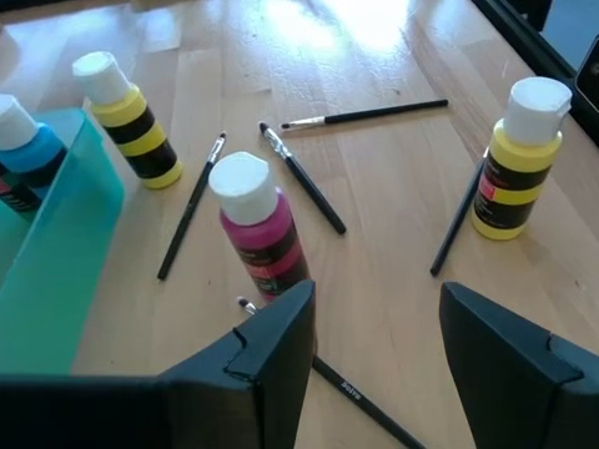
Break down the path from the hand to the yellow bottle seen at [528, 137] into its three gripper-frame parts. 3.2 inches to the right, 1.2 inches up and 4.0 inches forward.
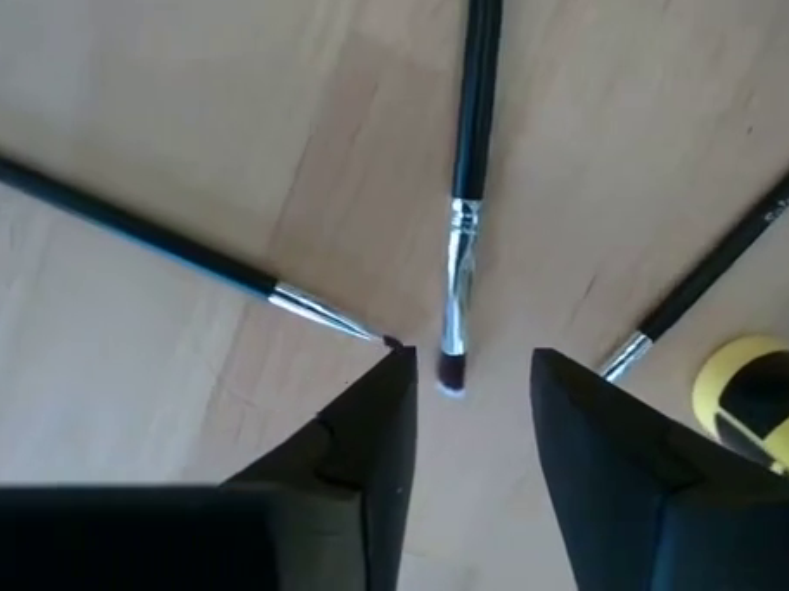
Break down the path from the hand to the thin dark-handled paintbrush seen at [774, 203] into its three gripper-frame parts. 3.3 inches to the right, 0.8 inches up and 2.1 inches forward.
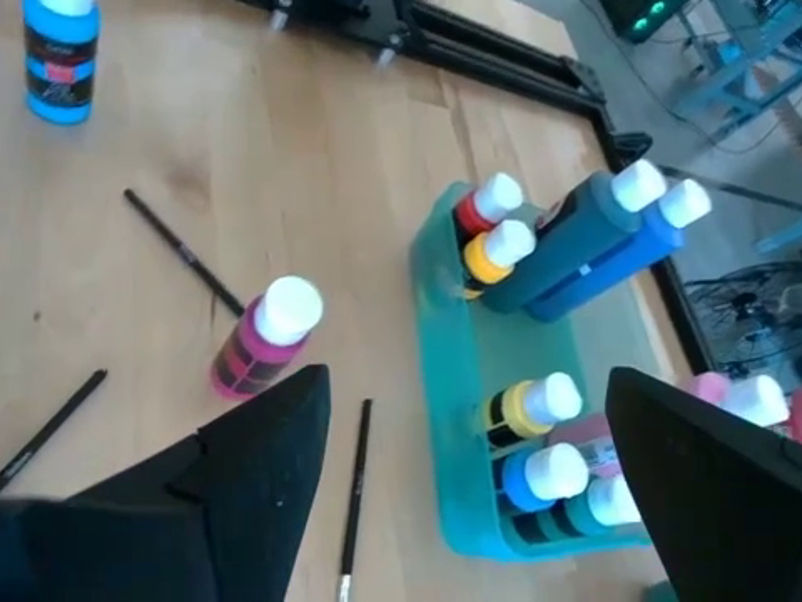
Break down the path from the hand to the blue bottle seen at [55, 35] into its three gripper-frame parts. 7.9 inches to the left, 3.3 inches up and 8.3 inches forward.
